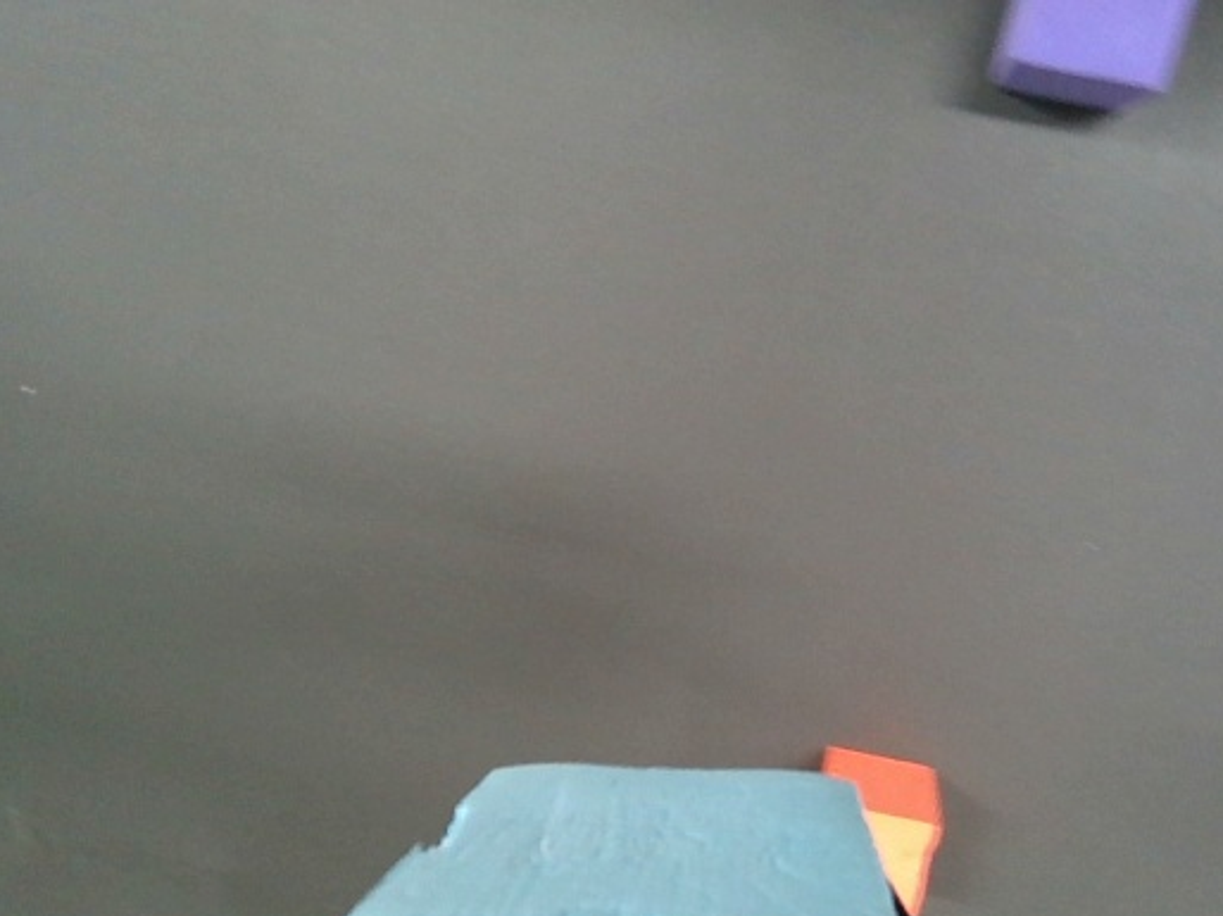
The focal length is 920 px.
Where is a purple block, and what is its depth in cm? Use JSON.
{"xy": [1093, 53], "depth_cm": 37.4}
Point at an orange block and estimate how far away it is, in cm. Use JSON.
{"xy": [902, 795], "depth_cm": 50.7}
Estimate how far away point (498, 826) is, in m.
0.131
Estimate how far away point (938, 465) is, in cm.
48.6
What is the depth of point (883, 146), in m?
0.443
